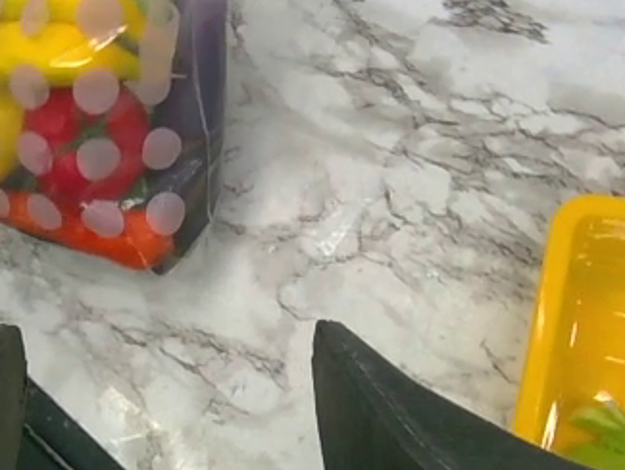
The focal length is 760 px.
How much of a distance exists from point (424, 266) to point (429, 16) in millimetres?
170

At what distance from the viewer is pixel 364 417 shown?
4.02 inches

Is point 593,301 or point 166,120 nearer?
point 166,120

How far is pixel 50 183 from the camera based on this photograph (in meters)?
0.403

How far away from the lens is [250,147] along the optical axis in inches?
20.50

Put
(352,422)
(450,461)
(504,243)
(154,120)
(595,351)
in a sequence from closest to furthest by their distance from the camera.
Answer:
(450,461) → (352,422) → (154,120) → (595,351) → (504,243)

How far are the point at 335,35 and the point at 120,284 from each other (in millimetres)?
227

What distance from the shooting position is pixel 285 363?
0.474 m

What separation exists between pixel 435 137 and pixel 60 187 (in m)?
0.235

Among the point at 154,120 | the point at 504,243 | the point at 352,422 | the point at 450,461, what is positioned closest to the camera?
the point at 450,461

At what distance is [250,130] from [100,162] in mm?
149

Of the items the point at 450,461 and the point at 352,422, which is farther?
the point at 352,422

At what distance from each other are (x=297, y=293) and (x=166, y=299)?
91mm

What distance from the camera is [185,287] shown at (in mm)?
504

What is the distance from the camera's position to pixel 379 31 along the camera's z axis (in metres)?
0.522

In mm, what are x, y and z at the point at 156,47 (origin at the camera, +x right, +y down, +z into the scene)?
(-83, -100, 397)

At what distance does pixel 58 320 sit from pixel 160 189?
6.54 inches

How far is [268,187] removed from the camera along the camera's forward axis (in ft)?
1.671

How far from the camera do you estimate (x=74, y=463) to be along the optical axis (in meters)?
0.488

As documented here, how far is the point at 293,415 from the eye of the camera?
0.465 meters

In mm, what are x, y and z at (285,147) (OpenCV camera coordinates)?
(-19, -59, 514)

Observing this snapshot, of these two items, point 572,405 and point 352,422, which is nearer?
point 352,422

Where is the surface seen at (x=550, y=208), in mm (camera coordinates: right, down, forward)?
(137, -15, 465)
